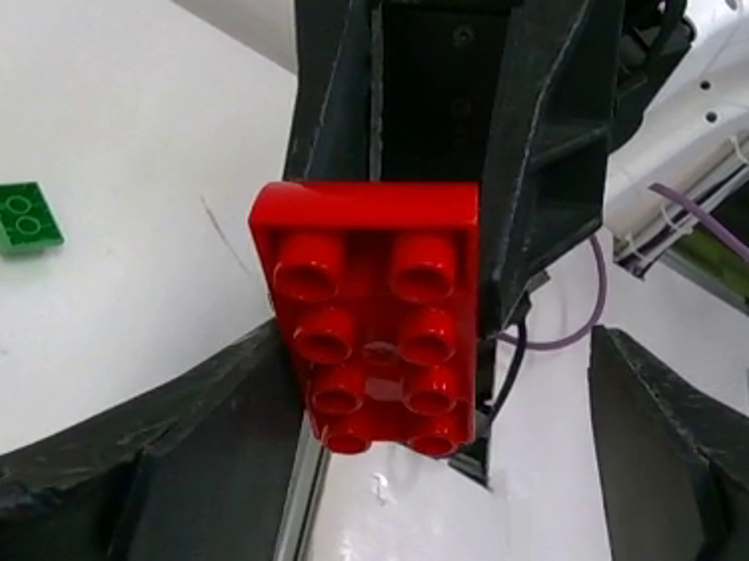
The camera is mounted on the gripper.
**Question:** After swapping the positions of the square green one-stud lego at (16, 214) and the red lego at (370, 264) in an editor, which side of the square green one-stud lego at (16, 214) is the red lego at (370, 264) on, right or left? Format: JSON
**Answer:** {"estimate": "left"}

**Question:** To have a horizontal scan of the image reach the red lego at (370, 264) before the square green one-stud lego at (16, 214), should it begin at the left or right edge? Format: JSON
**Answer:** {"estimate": "right"}

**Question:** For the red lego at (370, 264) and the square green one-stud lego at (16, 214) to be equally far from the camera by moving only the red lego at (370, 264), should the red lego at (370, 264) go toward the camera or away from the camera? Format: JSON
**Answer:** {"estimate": "away from the camera"}

